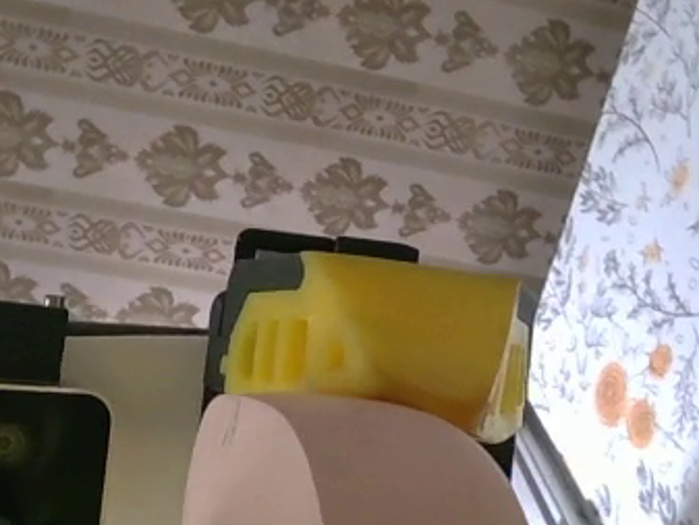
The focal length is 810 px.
What's the distance from my viewpoint to the surface at (x=92, y=351)?
About 180 mm
Checking: how far is the surface at (x=384, y=121) from the surface at (x=256, y=465)?
About 589 mm
What's the distance to the surface at (x=3, y=94) from the camera position?
About 620 mm
